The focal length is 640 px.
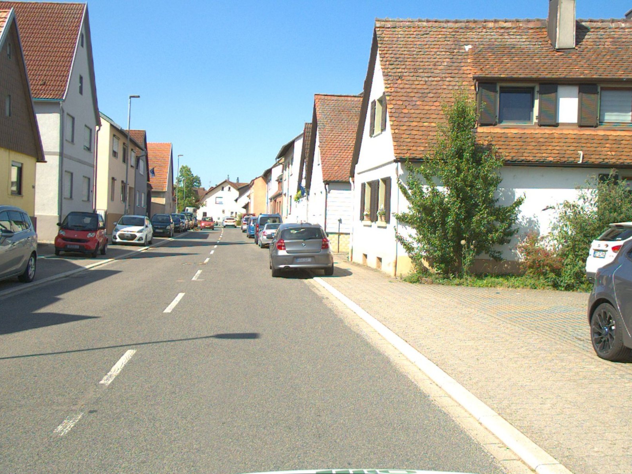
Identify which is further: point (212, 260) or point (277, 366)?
point (212, 260)

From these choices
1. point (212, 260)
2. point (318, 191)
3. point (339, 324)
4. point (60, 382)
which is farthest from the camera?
point (318, 191)

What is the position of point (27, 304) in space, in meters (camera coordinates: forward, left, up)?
(11.16, 4.99, -1.12)

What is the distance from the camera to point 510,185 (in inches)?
679

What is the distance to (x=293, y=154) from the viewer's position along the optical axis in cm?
4956

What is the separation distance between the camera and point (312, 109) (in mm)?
34987

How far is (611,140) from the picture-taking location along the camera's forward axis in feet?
56.1

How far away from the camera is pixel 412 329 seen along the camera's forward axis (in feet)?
28.1

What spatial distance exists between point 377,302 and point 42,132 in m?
24.7

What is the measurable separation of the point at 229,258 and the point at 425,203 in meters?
9.62

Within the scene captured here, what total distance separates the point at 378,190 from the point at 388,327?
38.9ft

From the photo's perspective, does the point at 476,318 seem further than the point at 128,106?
No

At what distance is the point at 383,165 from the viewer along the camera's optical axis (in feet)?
65.5

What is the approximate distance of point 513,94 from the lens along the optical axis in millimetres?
18209

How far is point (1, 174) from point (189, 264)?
8.34 metres

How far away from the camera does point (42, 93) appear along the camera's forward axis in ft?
101

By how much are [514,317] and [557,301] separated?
2688 millimetres

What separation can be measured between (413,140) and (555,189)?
4044 mm

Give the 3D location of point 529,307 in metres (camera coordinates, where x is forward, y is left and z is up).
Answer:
(11.12, -3.75, -1.18)

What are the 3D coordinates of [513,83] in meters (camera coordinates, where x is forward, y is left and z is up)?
(17.99, -5.63, 4.17)

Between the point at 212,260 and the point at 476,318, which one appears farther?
the point at 212,260

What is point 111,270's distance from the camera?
18.5 metres

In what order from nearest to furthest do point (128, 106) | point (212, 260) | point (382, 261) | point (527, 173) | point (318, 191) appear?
point (527, 173)
point (382, 261)
point (212, 260)
point (318, 191)
point (128, 106)
